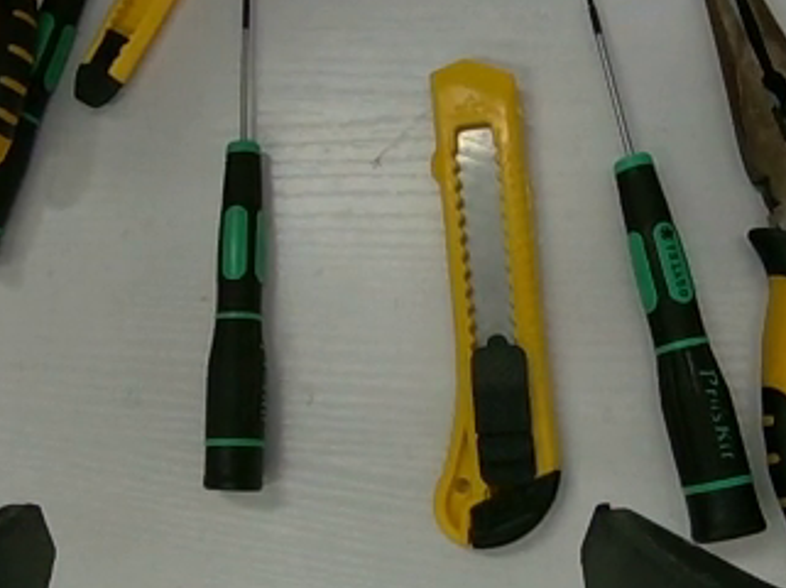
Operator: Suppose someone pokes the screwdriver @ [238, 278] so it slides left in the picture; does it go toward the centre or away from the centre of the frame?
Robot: Away from the centre.
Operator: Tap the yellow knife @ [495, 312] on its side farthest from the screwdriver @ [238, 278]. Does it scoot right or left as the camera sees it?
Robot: Left.
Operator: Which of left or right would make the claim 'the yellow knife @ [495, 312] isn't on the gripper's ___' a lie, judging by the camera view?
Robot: Right.
